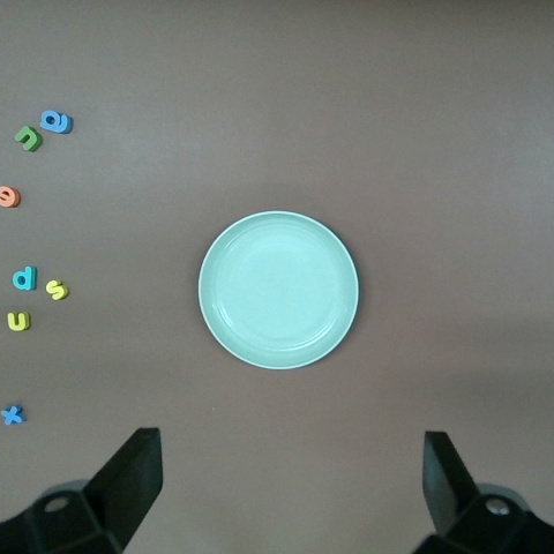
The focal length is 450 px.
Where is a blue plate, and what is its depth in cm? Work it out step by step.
Location: (278, 289)
Endpoints: (199, 290), (358, 290)
Size in the image = 358 − 199 = 159 px
True size ≈ 19.8 cm
Depth = focal length × true size ÷ size in the image = 450 × 19.8 ÷ 159 = 56.0 cm
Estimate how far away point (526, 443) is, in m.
0.60
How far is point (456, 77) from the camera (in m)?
0.53
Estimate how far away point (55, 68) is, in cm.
54.7
